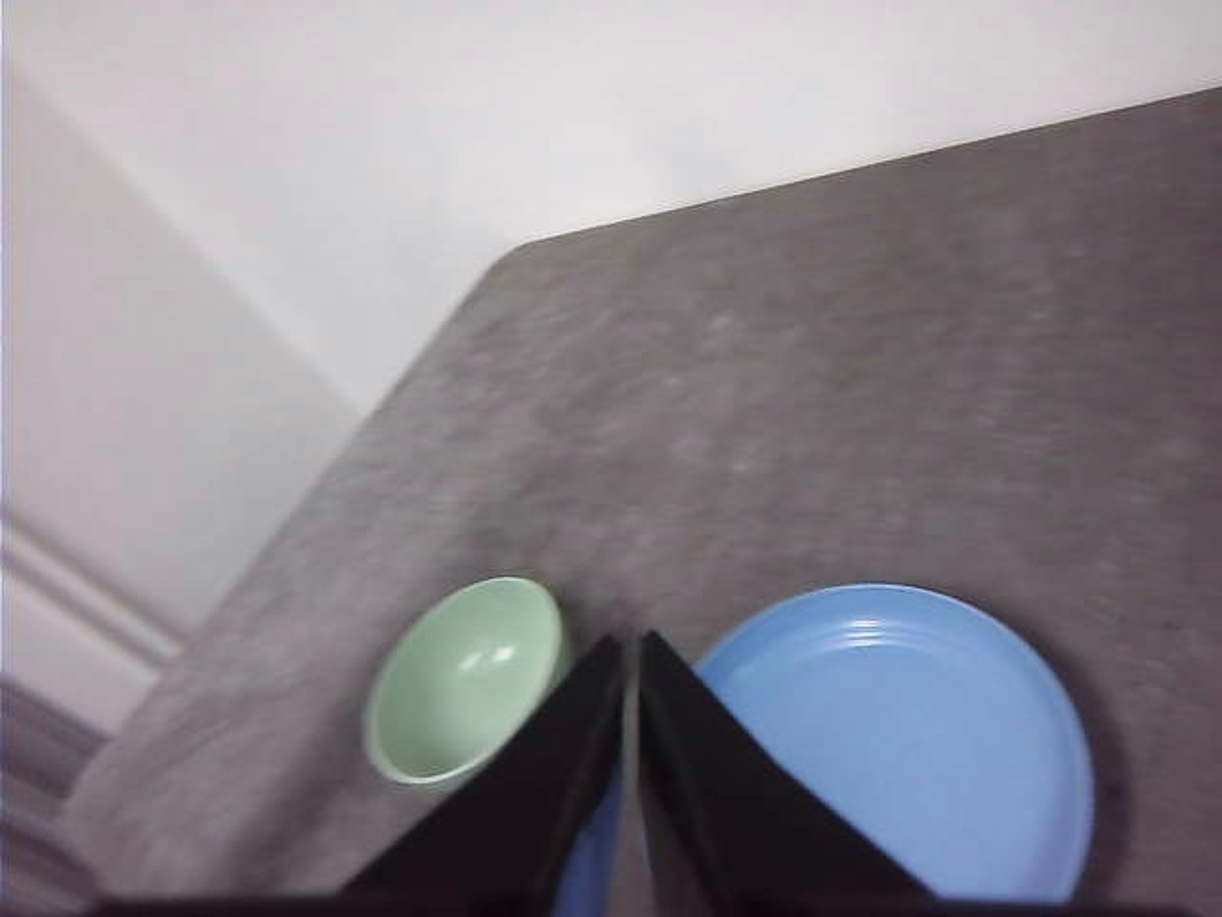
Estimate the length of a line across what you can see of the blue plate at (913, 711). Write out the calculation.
Actual size ~ 17.5 cm
Edge pixels: (781, 603), (1085, 853)
Size in pixels = sqrt((1085 - 781)**2 + (853 - 603)**2) = 394 px
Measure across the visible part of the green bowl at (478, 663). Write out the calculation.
Actual size ~ 14.4 cm
Edge pixels: (376, 766), (549, 593)
Size in pixels = sqrt((549 - 376)**2 + (766 - 593)**2) = 245 px
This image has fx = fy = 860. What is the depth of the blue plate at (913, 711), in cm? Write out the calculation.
Distance from the camera = focal length * actual size / size in pixels = 860 * 17.5 / 394 = 38.2 cm
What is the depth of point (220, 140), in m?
1.101
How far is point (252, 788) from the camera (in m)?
0.617
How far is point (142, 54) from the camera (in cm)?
103.4
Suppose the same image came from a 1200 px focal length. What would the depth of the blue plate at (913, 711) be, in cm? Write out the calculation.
Distance from the camera = focal length * actual size / size in pixels = 1200 * 17.5 / 394 = 53.3 cm
